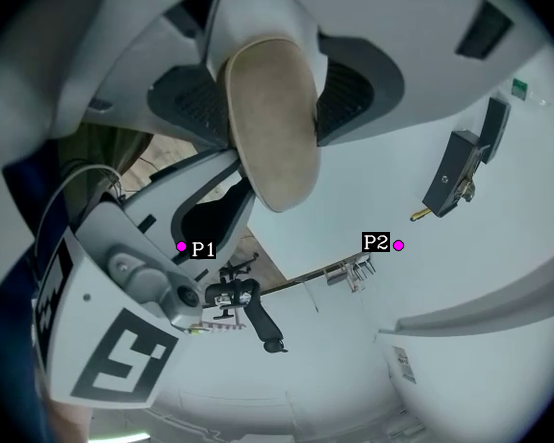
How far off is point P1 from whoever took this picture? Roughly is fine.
Approximately 0.1 m
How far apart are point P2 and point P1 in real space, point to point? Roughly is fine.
Approximately 1.7 m
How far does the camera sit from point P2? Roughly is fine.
Approximately 1.2 m
